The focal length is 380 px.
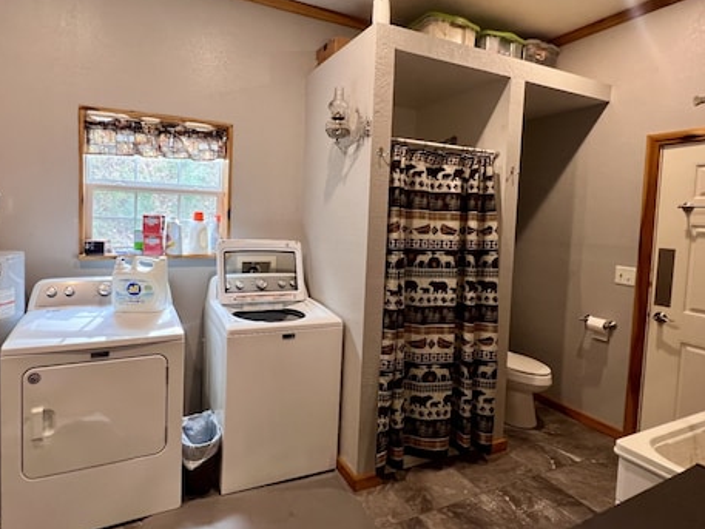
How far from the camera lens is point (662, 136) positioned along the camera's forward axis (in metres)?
2.54

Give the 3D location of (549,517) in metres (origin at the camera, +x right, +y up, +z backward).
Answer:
(0.92, -1.20, -2.10)

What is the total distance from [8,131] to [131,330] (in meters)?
1.30

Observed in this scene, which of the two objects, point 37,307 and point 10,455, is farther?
point 37,307

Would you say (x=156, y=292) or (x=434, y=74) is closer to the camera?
(x=156, y=292)

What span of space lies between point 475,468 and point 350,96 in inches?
87.5

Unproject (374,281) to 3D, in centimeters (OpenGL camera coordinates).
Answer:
(9, -8, -200)

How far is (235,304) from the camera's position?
86.4 inches

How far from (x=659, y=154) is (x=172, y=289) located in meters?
3.11

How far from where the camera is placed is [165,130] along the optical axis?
7.10 feet

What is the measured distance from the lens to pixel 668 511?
0.98m

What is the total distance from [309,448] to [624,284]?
7.46 feet

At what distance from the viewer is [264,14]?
2.35 m

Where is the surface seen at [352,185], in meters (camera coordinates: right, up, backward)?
(-0.02, 0.43, -2.06)

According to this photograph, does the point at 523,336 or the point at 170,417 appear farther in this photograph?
the point at 523,336

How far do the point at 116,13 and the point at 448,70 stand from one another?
192 centimetres

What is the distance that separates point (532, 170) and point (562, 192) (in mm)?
308

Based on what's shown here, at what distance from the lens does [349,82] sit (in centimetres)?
206

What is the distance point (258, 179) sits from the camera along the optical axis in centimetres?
248

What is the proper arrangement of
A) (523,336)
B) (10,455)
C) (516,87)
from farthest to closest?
1. (523,336)
2. (516,87)
3. (10,455)

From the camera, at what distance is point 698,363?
2527 millimetres

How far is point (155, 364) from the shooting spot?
1.64 metres

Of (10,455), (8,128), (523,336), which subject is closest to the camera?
(10,455)
